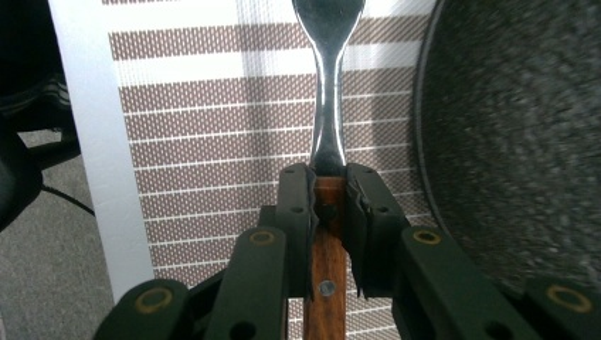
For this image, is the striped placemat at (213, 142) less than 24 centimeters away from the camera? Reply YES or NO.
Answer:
YES
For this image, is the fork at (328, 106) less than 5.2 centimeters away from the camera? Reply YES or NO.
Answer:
NO
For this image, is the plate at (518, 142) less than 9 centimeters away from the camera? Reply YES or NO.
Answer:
NO
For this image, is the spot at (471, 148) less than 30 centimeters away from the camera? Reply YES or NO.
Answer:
YES
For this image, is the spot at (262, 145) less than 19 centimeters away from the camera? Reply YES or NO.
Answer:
YES
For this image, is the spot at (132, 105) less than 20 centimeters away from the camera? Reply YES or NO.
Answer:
YES
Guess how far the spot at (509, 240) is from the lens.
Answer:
~15.6 centimeters
